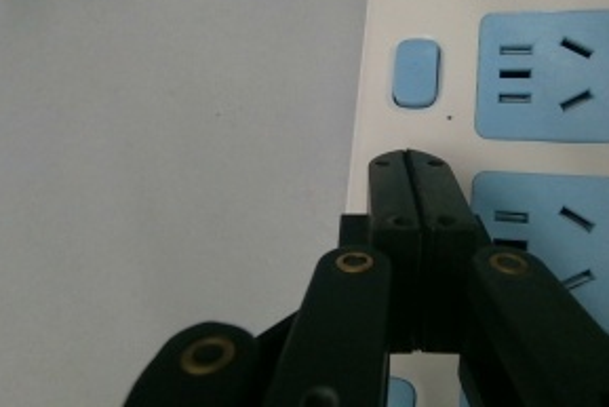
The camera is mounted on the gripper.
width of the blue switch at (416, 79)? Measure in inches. around 0.4in
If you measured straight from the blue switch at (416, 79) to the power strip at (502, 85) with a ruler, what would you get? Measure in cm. around 2.2cm
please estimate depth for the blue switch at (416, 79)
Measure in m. around 0.120m
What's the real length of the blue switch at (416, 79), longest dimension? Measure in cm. around 1.9cm
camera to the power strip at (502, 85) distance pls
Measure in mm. around 114mm
